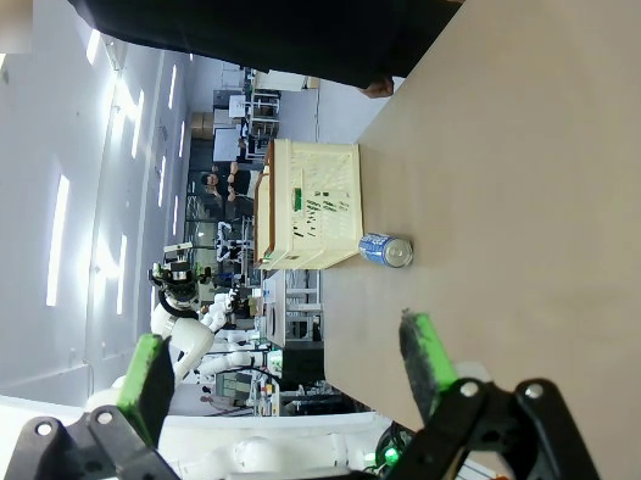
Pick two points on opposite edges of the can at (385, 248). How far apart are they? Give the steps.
Actual span ≈ 4.5 cm
Opposite edges: (382, 263), (389, 235)
Apparent span = sqrt((389 - 382)^2 + (263 - 235)^2) = 29 px
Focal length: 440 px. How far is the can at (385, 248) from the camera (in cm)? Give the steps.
Depth = focal length * actual span / apparent span = 440 * 4.5 / 29 = 68.3 cm
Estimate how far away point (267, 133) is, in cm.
477.2
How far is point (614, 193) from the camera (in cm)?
26.9
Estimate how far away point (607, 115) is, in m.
0.274
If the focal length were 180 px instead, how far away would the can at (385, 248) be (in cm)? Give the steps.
Depth = focal length * actual span / apparent span = 180 * 4.5 / 29 = 27.9 cm
